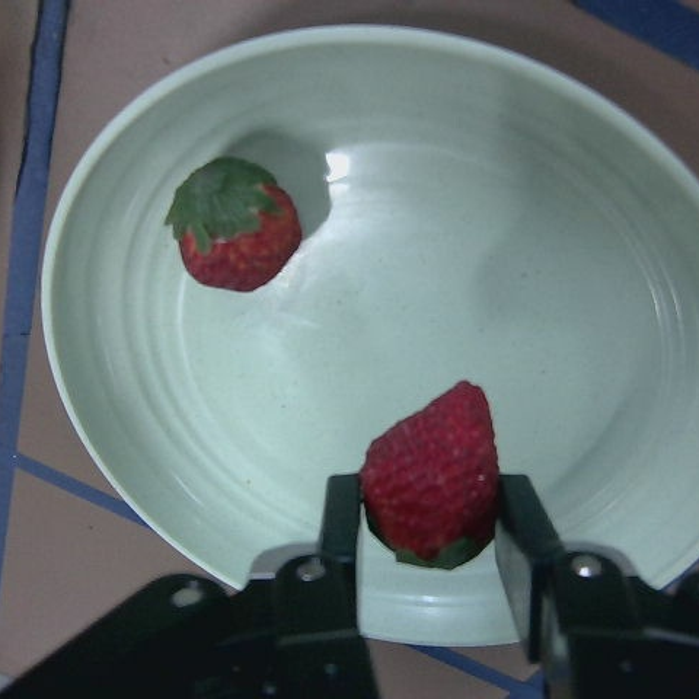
Would the plate at <510, 241> be right of centre in a horizontally flipped copy of this image?

No.

Suppose a robot must pull the strawberry at <232, 219>, not push it, so it lines up with the image centre. Which side of the strawberry at <232, 219> should the gripper hold, left or right?

Right.

In the camera view, is neither 'the gripper is right of the strawberry at <232, 219>' nor 'the strawberry at <232, 219> is left of the gripper' false?

Yes.

